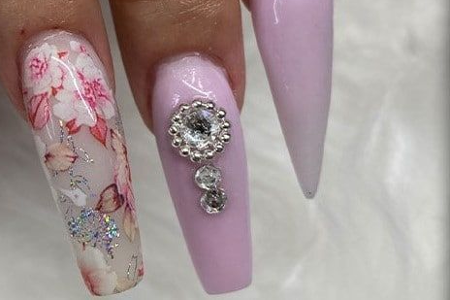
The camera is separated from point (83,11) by 0.197 m.
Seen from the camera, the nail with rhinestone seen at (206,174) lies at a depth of 0.197 m.
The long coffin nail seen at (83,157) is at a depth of 0.192 m.
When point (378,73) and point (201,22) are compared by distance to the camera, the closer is point (201,22).
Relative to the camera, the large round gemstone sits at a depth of 0.195 m.
